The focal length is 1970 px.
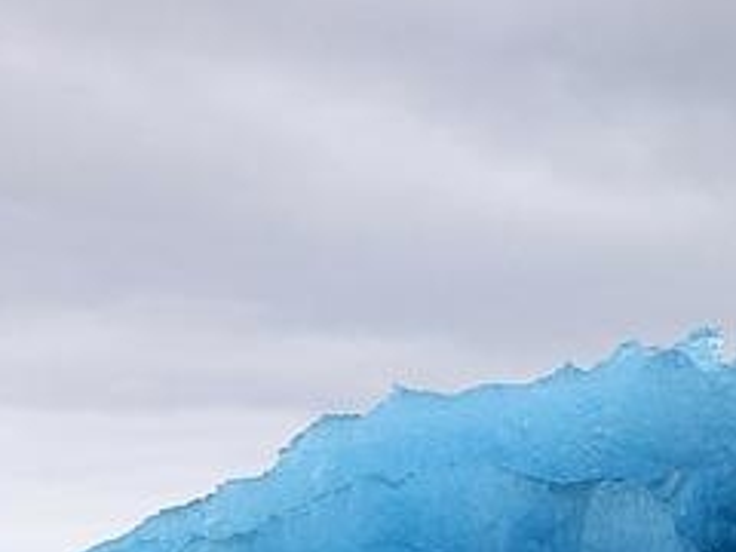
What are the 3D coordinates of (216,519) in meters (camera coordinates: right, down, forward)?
(-2.40, 3.87, 31.40)

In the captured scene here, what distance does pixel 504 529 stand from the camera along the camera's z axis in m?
28.1

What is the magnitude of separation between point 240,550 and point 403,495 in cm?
248

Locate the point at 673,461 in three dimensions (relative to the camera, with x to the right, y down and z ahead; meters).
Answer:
(4.59, 2.79, 29.34)

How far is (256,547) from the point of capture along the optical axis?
2865 centimetres

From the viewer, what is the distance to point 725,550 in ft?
94.9

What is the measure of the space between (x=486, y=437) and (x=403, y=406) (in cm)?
151

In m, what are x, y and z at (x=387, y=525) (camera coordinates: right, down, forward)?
(0.29, 3.64, 28.64)

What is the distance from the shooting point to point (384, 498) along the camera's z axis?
28.7 metres

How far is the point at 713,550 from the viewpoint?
1137 inches

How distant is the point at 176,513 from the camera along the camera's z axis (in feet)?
105

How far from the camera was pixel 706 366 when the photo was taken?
29635 mm

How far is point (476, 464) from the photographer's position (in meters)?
29.2

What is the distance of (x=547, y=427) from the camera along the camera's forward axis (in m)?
30.4
